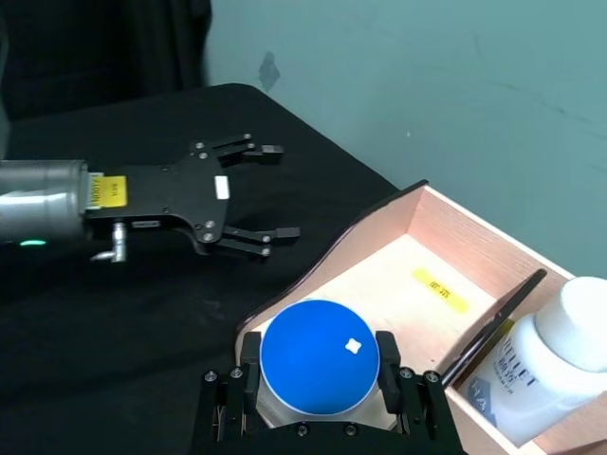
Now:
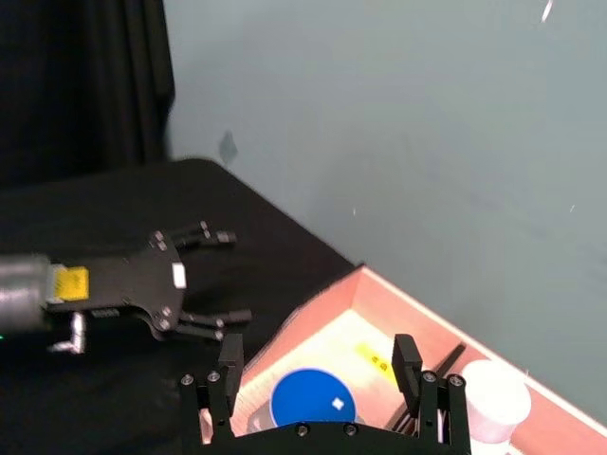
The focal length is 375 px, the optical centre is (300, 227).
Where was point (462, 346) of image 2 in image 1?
[543, 271]
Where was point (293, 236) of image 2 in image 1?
[339, 163]
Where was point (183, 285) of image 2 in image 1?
[227, 197]
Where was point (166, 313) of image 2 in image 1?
[209, 225]
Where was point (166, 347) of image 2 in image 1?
[209, 269]
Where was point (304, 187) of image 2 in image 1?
[353, 109]
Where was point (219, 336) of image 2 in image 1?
[265, 252]
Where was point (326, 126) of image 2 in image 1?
[381, 34]
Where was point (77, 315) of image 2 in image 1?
[117, 225]
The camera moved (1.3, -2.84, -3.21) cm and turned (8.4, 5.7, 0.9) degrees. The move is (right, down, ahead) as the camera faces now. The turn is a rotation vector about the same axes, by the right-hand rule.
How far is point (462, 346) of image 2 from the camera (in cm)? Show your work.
In image 1: (543, 271)
Lens distortion: small
With the camera's turn undone = (543, 271) rotated by (-8.4, -5.7, -0.9) degrees = (500, 320)
Parallax in x = 500 - 462 = 38 px
Pixels from centre = 500 - 300 = 200 px
Depth = (focal length · move right - pixels from centre · move ahead) / parallax = (375 · 1.3 - 200 · (-3.21)) / 38 = (487.5 - (-642)) / 38 = 1129.5 / 38 = 29.7 cm
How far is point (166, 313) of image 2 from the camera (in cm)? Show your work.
In image 1: (209, 225)
Lens distortion: small
With the camera's turn undone = (209, 225) rotated by (-8.4, -5.7, -0.9) degrees = (168, 283)
Parallax in y = 283 - 313 = -30 px
Pixels from centre = 283 - 227 = 56 px
Depth = (focal length · move down - pixels from centre · move ahead) / parallax = (375 · (-2.84) - 56 · (-3.21)) / (-30) = (-1065 - (-179.76)) / (-30) = -885.24 / (-30) = 29.5 cm
